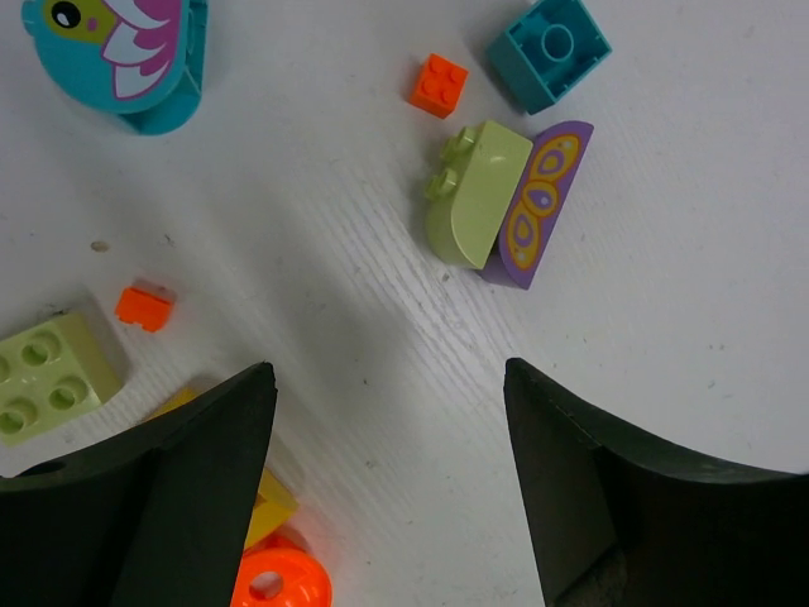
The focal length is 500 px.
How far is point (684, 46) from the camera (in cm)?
21.6
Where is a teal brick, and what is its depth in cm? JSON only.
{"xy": [550, 51], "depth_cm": 18.7}
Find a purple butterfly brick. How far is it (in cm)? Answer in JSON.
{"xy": [541, 204], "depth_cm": 17.5}
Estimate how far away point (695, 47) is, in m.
0.217
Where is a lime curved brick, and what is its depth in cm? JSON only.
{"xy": [474, 190], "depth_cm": 16.8}
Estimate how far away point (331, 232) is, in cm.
19.0
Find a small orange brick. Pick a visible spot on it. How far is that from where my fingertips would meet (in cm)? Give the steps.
Where the fingertips would meet: at (389, 371), depth ≈ 14.9 cm
Small orange brick: at (436, 85), depth ≈ 17.9 cm
Forward = object depth - fingertip depth = 17.9 - 14.9 = 3.0 cm
Right of the fingertips ≈ 1.6 cm
Down from the fingertips ≈ -9.9 cm
Distance = √(forward² + right² + down²) = √(3.0² + 1.6² + (-9.9)²) = 10.5 cm
